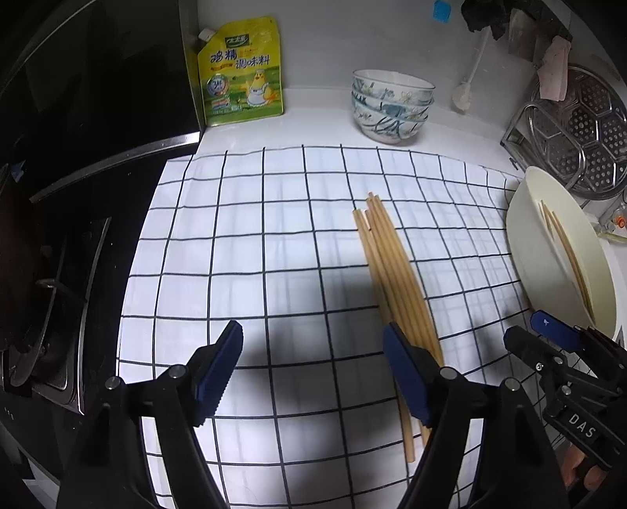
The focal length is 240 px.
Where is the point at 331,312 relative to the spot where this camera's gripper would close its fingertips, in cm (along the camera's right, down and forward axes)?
(1.5, 0.5, 5.6)

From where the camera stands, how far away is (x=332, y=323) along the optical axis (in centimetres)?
18.2

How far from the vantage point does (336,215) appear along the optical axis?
23.3 cm

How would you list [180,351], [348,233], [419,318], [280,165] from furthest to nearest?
[280,165] > [348,233] > [419,318] > [180,351]

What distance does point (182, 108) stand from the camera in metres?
0.246

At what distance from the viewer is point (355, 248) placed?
0.711ft

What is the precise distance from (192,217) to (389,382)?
0.759 ft

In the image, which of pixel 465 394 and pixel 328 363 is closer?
pixel 465 394

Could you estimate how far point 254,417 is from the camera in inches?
5.58

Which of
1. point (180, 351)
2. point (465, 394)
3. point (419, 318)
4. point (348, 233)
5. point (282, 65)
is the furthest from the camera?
point (282, 65)

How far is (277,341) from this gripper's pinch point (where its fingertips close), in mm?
55

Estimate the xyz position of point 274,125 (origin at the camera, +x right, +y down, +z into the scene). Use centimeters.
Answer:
(-5.8, -20.7, 31.6)

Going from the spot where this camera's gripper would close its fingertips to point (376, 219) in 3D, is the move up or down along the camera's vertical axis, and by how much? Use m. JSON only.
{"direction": "up", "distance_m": 0.078}

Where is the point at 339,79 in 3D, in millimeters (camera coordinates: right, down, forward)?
(45, -304, 312)

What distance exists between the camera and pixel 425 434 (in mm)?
137

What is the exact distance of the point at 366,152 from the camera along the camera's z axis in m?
0.268

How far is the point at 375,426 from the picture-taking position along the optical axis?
0.472ft

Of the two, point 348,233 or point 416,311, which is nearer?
point 416,311

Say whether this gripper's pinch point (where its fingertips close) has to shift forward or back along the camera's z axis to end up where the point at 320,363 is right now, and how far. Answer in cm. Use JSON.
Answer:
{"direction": "forward", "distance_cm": 3.6}

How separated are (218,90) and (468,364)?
1.505 ft

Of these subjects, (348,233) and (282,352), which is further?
(348,233)

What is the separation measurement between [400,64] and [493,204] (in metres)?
0.279

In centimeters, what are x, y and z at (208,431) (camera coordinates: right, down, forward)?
(-7.6, 12.4, 13.1)

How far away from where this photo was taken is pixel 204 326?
6.67 inches

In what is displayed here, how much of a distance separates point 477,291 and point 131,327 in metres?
0.328

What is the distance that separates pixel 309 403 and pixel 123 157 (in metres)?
0.424

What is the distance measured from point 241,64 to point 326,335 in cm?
37.4
